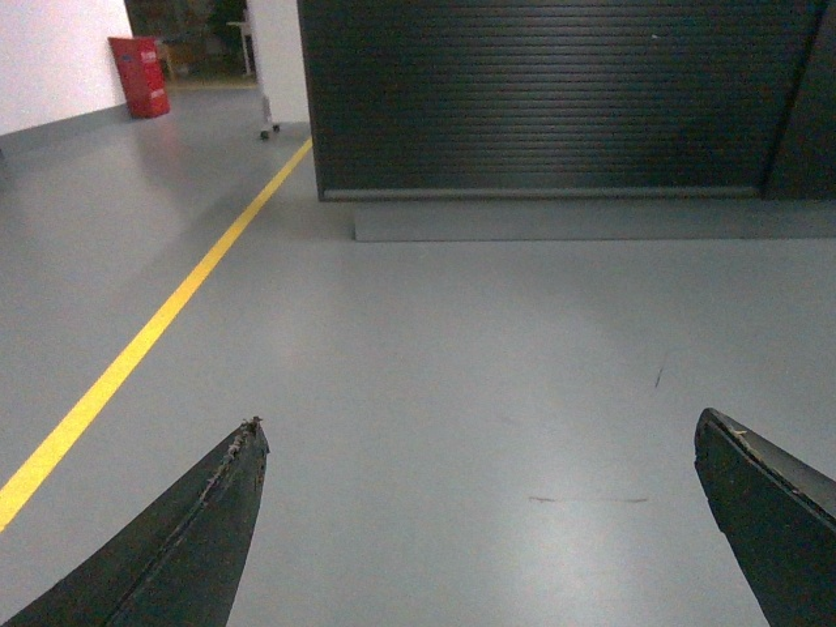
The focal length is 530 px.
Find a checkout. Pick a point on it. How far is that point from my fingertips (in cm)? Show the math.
Where the fingertips would meet: at (475, 444), depth ≈ 10.0 cm
Checkout: at (547, 99), depth ≈ 145.7 cm
Ahead = object depth − fingertip depth = 145.7 − 10.0 = 135.7 cm
Right of the fingertips ≈ 32.0 cm
Down from the fingertips ≈ -65.1 cm
Distance = √(ahead² + right² + down²) = √(135.7² + 32.0² + (-65.1)²) = 153.9 cm
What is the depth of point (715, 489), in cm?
9.2
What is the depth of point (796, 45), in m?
1.388
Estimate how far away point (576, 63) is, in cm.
140.8
